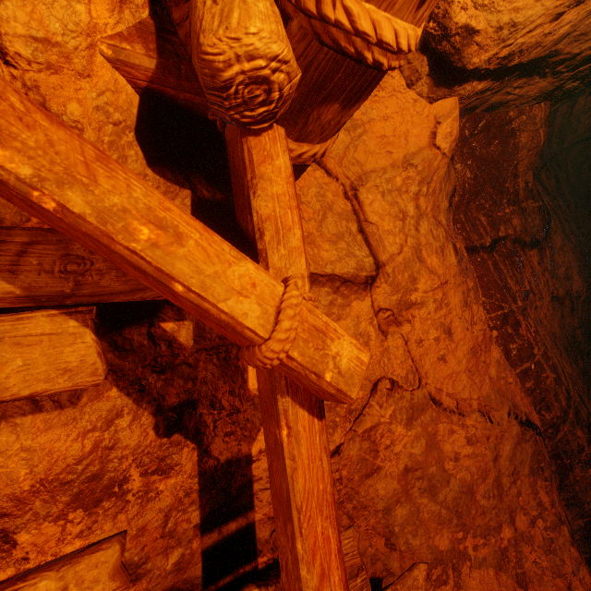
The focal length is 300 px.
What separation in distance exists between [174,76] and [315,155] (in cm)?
59

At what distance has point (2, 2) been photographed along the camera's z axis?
77 centimetres

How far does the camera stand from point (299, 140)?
3.96 ft

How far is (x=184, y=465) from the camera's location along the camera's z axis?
4.63 feet

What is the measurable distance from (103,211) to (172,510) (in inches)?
53.8

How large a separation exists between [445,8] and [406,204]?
1001mm

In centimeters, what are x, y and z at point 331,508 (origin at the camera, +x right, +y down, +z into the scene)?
(12, 68, 94)

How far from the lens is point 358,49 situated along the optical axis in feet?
2.72

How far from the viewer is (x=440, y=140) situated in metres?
1.97

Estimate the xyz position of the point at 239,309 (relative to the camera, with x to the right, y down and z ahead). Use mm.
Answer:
(-144, 37, 761)

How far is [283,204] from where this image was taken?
1077 millimetres

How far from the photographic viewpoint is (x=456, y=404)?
7.11 ft

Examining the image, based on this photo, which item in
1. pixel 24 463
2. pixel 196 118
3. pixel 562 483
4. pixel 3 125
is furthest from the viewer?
pixel 562 483

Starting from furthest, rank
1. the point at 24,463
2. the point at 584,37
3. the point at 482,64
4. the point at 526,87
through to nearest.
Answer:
the point at 526,87, the point at 584,37, the point at 482,64, the point at 24,463

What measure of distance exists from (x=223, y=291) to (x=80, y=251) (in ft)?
1.97

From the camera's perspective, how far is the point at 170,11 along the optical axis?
1080 mm

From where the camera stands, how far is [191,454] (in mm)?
1435

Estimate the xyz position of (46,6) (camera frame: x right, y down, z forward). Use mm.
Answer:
(-675, -785, 802)

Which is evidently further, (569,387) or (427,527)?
(569,387)

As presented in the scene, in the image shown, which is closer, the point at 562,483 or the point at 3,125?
the point at 3,125

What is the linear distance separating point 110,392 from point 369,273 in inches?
61.0

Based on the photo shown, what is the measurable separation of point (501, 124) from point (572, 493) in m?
3.13
